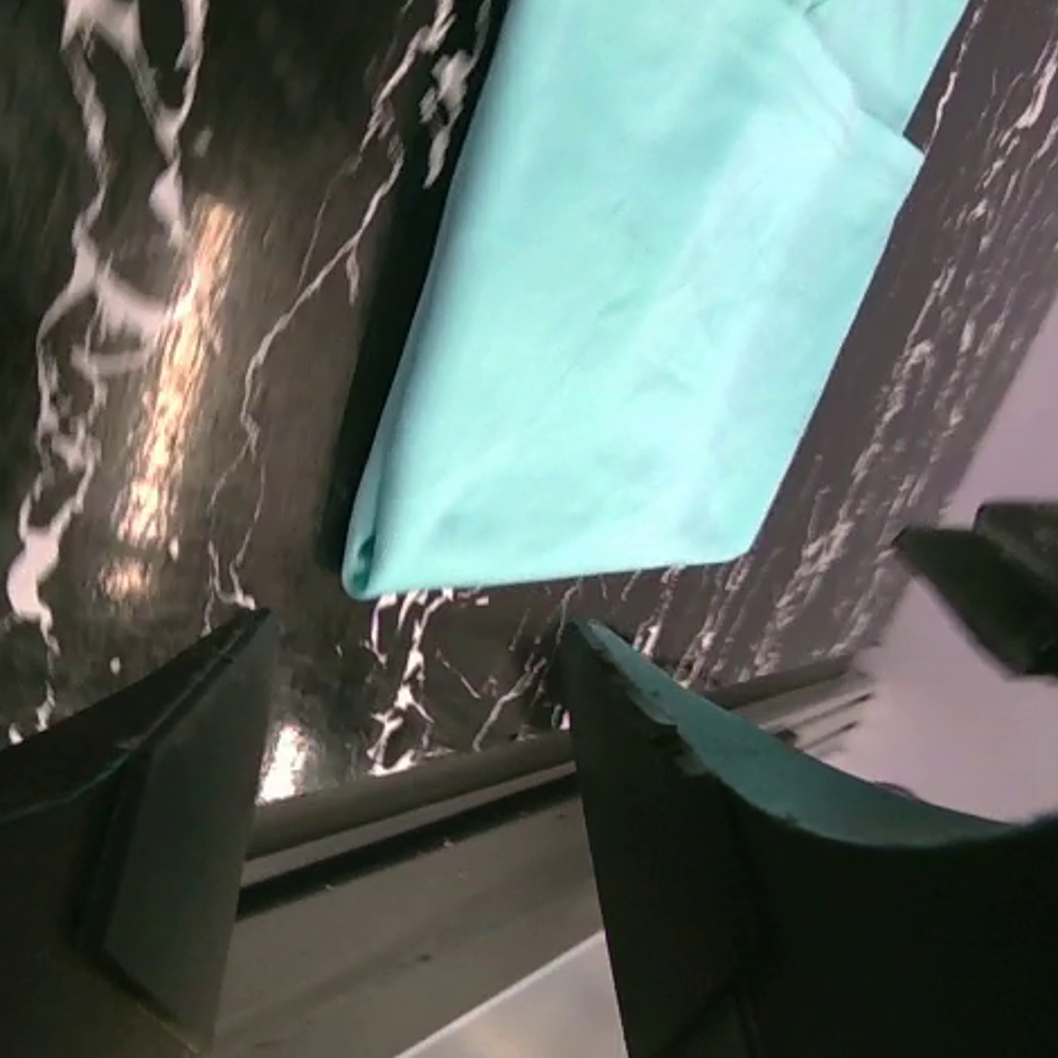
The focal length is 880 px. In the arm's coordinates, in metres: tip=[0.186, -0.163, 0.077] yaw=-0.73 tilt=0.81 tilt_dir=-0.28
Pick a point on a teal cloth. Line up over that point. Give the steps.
Teal cloth: at (678, 192)
Where the gripper would land: (201, 490)
Offset right in the image: about 0.144 m
Offset up in the image: about 0.049 m
Image right, in the arm's axes = (cos(yaw), sin(yaw)) = (cos(-0.73), sin(-0.73)) = (0.745, -0.667)
Image up, in the arm's axes = (-sin(yaw), cos(yaw)) = (0.667, 0.745)
Move = offset right * image right + offset up * image up = 0.144 * (0.745, -0.667) + 0.049 * (0.667, 0.745) = (0.140, -0.060) m
Target = tip + move = (0.186, -0.163) + (0.140, -0.060) = (0.326, -0.223) m
Distance to move = sqrt(0.140^2 + (-0.060)^2) = 0.152 m
Lined up to begin with (within 0.02 m)? 0.152 >= 0.02, so no
